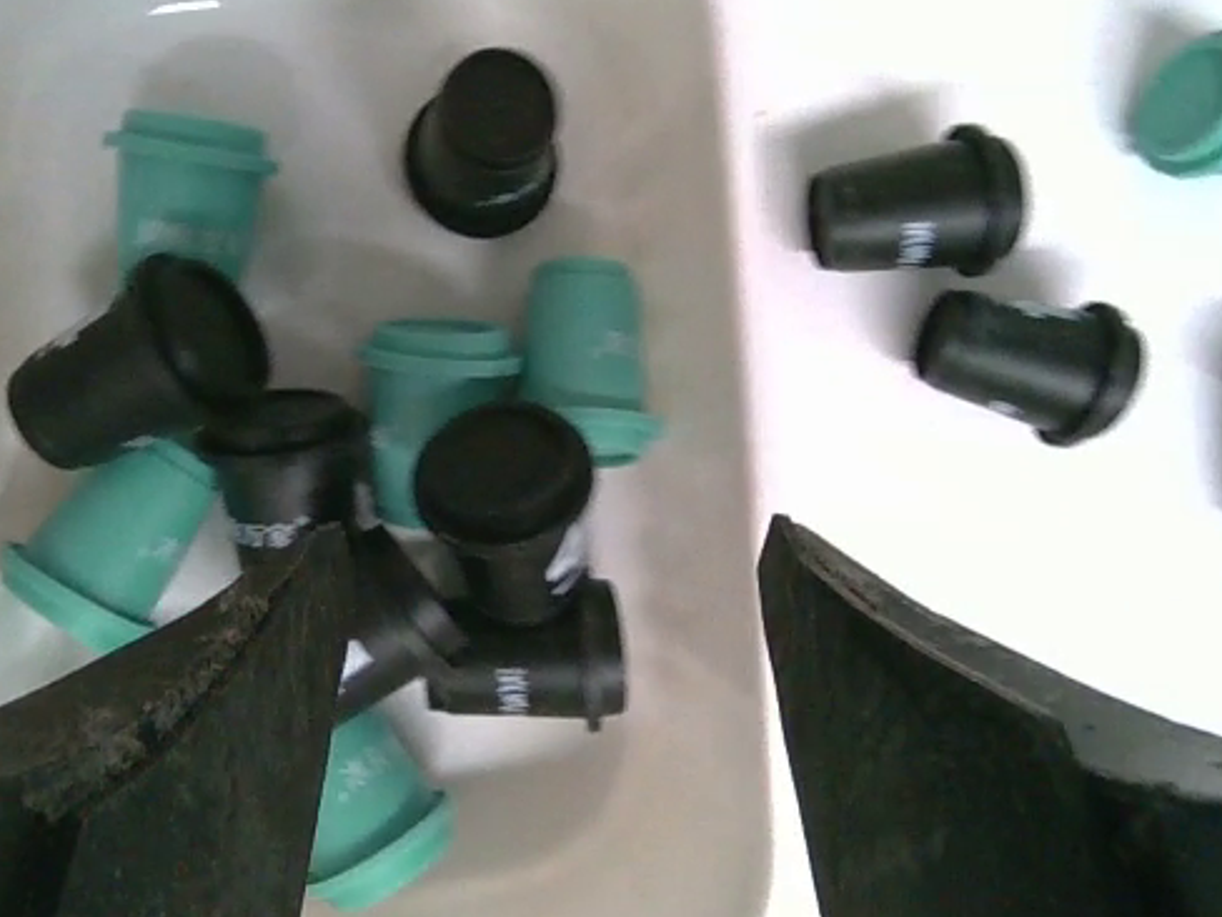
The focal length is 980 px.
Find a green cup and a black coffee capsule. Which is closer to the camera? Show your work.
Green cup: pixel (194, 174), depth ≈ 20.3 cm
Black coffee capsule: pixel (1057, 369), depth ≈ 22.6 cm
Compare the depths: 20.3 < 22.6
Closer to the camera: green cup
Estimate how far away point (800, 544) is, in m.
0.12
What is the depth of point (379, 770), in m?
0.21
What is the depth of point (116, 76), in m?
0.22
